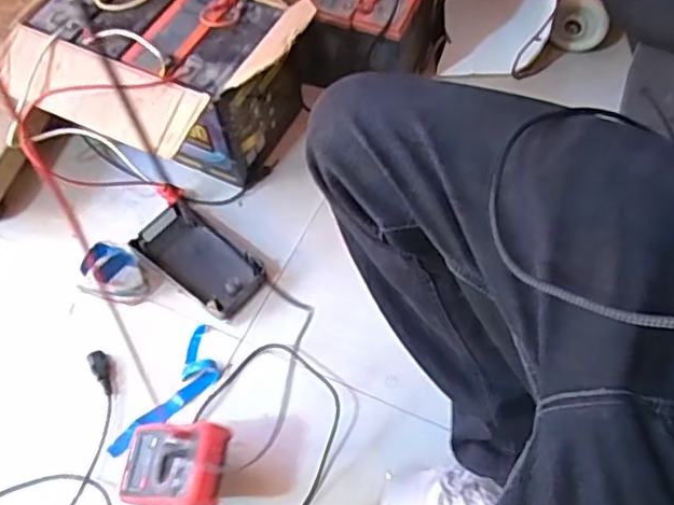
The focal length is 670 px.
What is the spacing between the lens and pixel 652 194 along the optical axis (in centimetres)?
43.1

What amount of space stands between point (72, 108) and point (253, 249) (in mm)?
297

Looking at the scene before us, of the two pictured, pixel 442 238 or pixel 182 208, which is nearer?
pixel 442 238

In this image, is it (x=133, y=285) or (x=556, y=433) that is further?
(x=133, y=285)

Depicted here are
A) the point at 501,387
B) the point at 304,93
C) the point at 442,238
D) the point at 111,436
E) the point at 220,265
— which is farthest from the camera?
the point at 304,93

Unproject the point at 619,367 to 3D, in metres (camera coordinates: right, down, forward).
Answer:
(0.175, 0.071, 0.398)

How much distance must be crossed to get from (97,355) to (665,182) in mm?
741

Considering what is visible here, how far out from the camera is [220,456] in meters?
0.710

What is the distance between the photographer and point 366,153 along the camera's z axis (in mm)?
520

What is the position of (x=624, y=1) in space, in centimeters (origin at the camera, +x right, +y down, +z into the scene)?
(36.6, -32.0, 82.1)

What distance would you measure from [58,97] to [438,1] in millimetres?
561

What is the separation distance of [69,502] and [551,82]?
3.136 ft

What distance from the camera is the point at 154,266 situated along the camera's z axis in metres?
0.948

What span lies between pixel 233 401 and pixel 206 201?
313 millimetres

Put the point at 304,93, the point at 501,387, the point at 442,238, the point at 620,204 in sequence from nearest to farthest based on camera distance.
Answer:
the point at 620,204, the point at 442,238, the point at 501,387, the point at 304,93

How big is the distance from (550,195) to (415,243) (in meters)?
0.121

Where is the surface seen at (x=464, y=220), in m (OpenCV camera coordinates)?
(0.094, -0.024, 0.488)

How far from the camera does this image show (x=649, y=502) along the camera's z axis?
363 millimetres

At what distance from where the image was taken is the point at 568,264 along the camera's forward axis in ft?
1.418

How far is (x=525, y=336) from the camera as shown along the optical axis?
0.451m

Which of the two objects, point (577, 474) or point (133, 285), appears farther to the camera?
point (133, 285)

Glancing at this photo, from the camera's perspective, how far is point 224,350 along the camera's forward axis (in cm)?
91.3

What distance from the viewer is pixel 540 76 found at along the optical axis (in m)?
1.125
